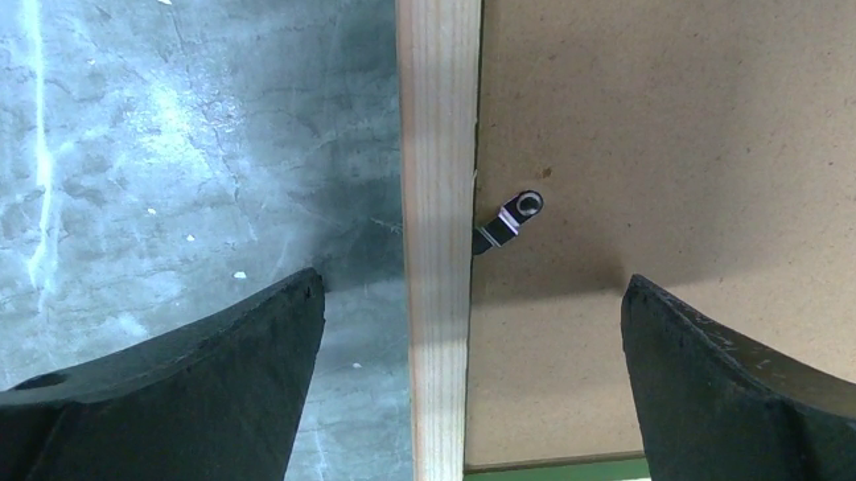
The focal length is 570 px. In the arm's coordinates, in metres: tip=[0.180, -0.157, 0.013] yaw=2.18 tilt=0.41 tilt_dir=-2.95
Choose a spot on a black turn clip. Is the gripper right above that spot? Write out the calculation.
Black turn clip: pixel (522, 208)
Where the gripper would land: (471, 281)
Offset right in the picture ~ 0.012 m
Offset up in the picture ~ 0.023 m
Picture right, in the arm's axes = (cos(yaw), sin(yaw)) = (cos(2.18), sin(2.18)) = (-0.572, 0.820)
Picture up, in the arm's axes = (-sin(yaw), cos(yaw)) = (-0.820, -0.572)
Move = offset right * picture right + offset up * picture up = 0.012 * (-0.572, 0.820) + 0.023 * (-0.820, -0.572) = (-0.026, -0.003) m
New position = tip + move = (0.180, -0.157) + (-0.026, -0.003) = (0.154, -0.160) m
Distance to move = sqrt((-0.026)**2 + (-0.003)**2) = 0.026 m
Lined up (within 0.02 m)? 0.026 >= 0.02, so no
